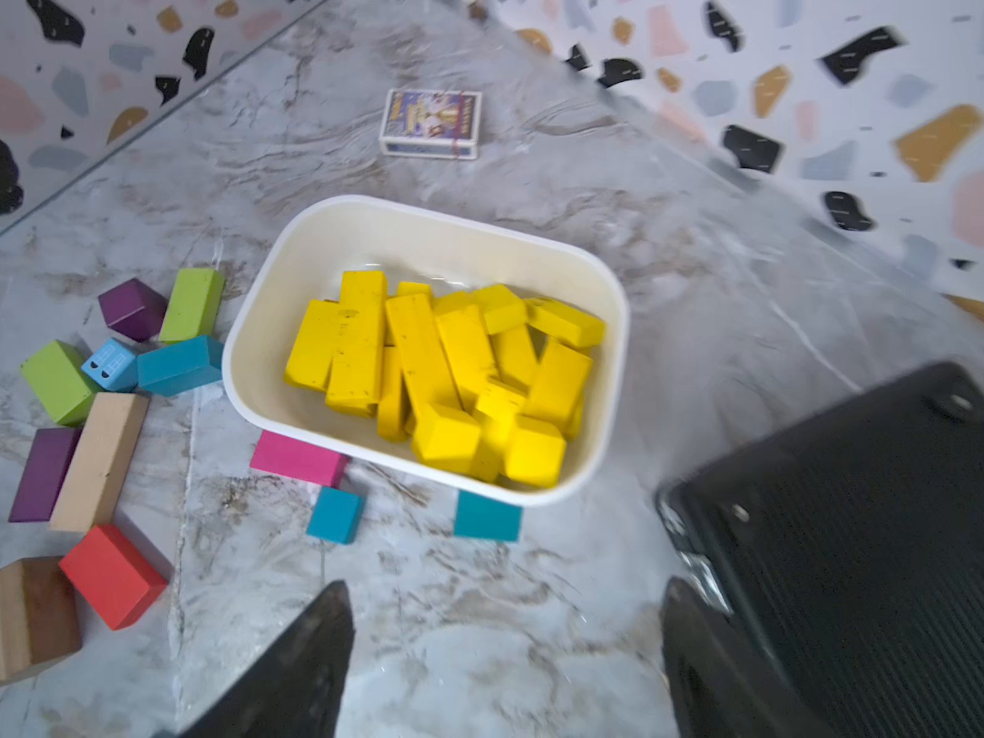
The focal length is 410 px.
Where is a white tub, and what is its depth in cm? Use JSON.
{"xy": [355, 232], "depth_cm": 31.4}
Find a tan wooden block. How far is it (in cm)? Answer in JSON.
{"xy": [84, 508], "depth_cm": 27.8}
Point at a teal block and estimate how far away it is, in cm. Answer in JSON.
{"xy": [179, 367], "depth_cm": 29.7}
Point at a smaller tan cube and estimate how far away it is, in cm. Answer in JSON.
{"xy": [23, 601], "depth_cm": 24.7}
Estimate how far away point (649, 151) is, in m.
0.389
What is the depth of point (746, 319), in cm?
33.6
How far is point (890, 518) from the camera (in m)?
0.231
